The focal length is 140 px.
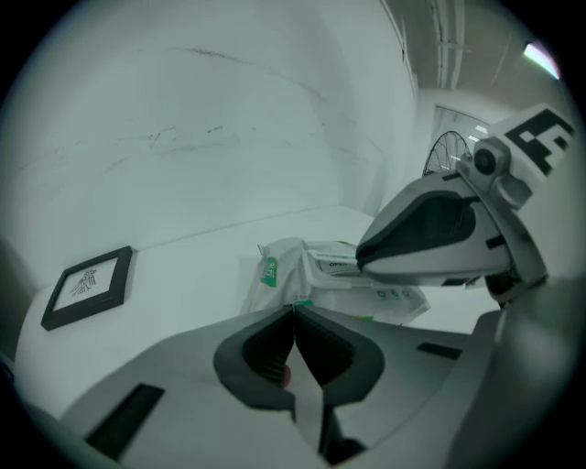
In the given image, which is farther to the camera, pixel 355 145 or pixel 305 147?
pixel 355 145

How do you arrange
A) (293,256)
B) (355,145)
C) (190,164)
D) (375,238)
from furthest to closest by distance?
1. (355,145)
2. (190,164)
3. (293,256)
4. (375,238)

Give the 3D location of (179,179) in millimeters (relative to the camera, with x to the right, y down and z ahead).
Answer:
(-175, -87, 170)

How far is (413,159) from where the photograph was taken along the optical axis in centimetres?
153.3

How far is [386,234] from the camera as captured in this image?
9.3 centimetres

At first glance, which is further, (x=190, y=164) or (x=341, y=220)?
(x=341, y=220)

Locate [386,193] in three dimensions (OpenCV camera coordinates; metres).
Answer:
(0.950, -0.418, 1.214)

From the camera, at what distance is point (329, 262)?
14.2 centimetres

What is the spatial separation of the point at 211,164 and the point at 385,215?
251 millimetres

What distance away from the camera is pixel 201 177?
0.633 ft

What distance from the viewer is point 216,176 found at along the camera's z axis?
0.209m

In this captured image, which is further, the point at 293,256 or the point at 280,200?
the point at 280,200

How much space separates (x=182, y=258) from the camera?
0.171 metres

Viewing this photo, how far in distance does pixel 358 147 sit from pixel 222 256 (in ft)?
2.014

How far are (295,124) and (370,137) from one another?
1.588ft

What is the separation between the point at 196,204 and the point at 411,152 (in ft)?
8.542

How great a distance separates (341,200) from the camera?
55.6 centimetres

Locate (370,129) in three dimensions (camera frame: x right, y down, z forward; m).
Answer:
(0.350, -0.478, 0.487)

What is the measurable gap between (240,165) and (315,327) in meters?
0.264

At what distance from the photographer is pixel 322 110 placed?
28.5cm

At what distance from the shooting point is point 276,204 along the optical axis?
33.3 cm

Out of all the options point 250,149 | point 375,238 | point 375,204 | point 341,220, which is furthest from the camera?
point 375,204

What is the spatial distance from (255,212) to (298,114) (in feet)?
0.800
